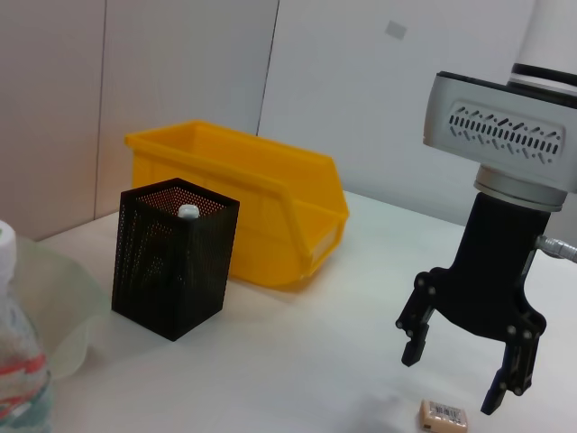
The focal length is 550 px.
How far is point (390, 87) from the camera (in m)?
0.889
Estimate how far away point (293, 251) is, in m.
0.532
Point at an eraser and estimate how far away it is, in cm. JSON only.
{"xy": [443, 417], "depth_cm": 40.7}
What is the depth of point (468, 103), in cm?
31.2
